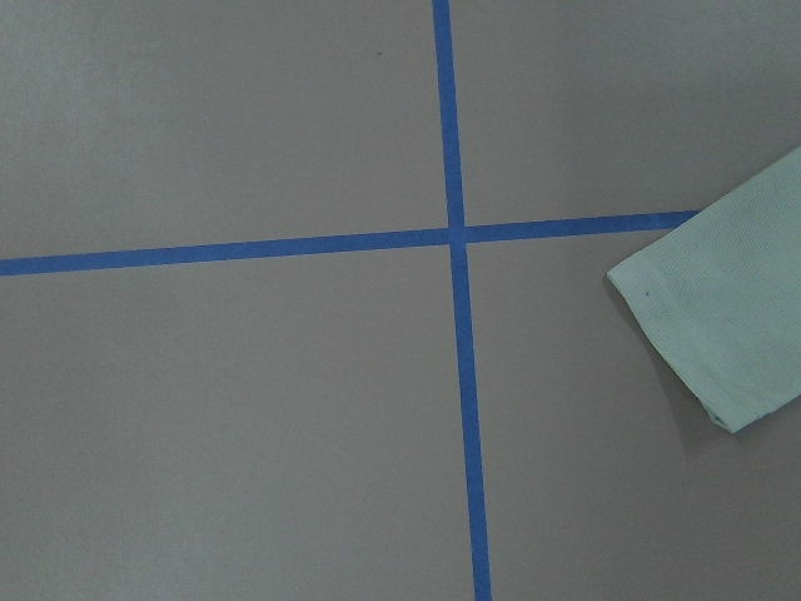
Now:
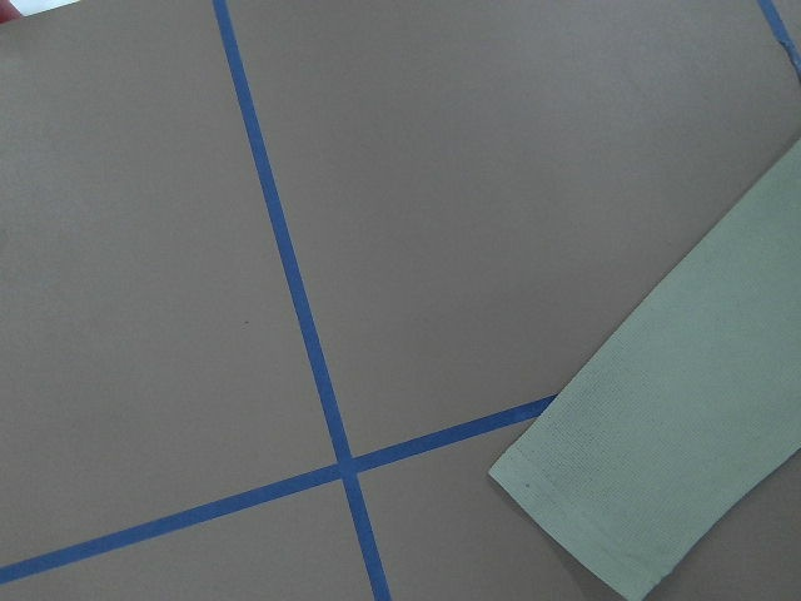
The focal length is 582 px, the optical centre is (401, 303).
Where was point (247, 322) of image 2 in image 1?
[380, 56]
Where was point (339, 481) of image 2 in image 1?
[446, 247]
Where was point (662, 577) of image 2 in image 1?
[764, 416]
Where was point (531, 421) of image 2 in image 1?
[665, 231]
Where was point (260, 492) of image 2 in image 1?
[362, 239]
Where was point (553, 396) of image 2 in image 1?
[696, 211]
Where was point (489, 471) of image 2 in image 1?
[608, 271]
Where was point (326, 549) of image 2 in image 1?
[419, 310]
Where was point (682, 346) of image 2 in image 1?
out of view
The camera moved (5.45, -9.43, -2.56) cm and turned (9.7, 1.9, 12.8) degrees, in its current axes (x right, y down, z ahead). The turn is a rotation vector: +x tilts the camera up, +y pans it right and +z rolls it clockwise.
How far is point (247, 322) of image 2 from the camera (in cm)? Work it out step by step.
Same point in image 1: (380, 56)
Lens distortion: small
Without the rotation = (380, 56) rotated by (-9.7, -1.9, -12.8) degrees = (321, 176)
Shift in y = 176 - 322 = -146 px
Pixels from centre = 176 - 303 = -127 px
Depth = (focal length * move down - pixels from centre * move ahead) / shift = (582 * (-9.43) - (-127) * (-2.56)) / (-146) = (-5488.26 - 325.12) / (-146) = -5813.38 / (-146) = 39.8 cm
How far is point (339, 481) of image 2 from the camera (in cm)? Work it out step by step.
Same point in image 1: (446, 247)
Lens distortion: small
Without the rotation = (446, 247) rotated by (-9.7, -1.9, -12.8) degrees = (424, 339)
Shift in y = 339 - 481 = -142 px
Pixels from centre = 339 - 303 = 36 px
Depth = (focal length * move down - pixels from centre * move ahead) / shift = (582 * (-9.43) - 36 * (-2.56)) / (-142) = (-5488.26 - (-92.16)) / (-142) = -5396.1 / (-142) = 38.0 cm
